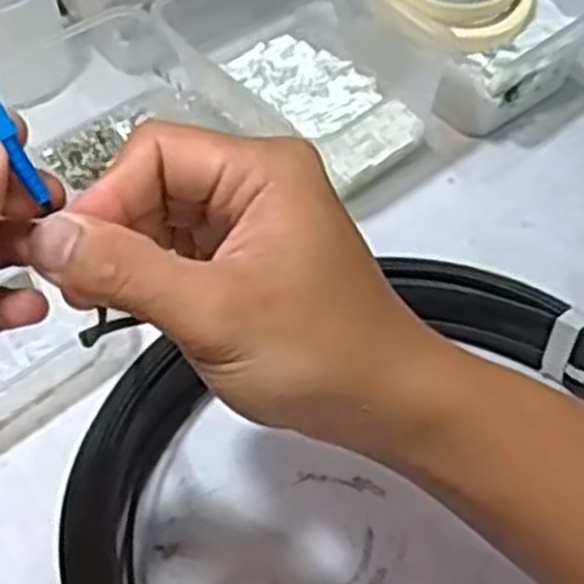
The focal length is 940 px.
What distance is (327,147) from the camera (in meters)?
0.585

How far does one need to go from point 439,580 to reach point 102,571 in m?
0.148

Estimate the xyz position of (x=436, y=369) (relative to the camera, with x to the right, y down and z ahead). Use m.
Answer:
(0.045, 0.024, 0.292)

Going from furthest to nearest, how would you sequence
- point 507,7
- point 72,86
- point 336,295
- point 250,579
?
point 72,86 > point 507,7 > point 250,579 > point 336,295

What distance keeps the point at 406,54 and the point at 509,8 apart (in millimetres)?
71

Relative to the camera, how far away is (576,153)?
595 mm

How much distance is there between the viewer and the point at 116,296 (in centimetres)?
26.7

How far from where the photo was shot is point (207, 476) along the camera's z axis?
457 mm

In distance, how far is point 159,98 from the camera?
2.076 ft

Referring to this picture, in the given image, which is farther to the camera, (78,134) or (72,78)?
(72,78)

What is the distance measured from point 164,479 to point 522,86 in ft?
1.108

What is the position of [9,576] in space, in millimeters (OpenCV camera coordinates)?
(-130, 131, 430)

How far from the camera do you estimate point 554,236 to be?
54.7cm

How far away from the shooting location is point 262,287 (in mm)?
268

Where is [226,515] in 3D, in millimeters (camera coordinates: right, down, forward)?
(-31, 106, 442)

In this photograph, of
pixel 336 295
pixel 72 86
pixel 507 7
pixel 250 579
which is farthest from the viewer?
pixel 72 86

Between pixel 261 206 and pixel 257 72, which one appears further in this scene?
pixel 257 72

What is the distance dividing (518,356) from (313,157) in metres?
0.225

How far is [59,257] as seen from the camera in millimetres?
274

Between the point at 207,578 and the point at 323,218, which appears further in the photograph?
the point at 207,578

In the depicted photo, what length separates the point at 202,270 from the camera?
0.883ft
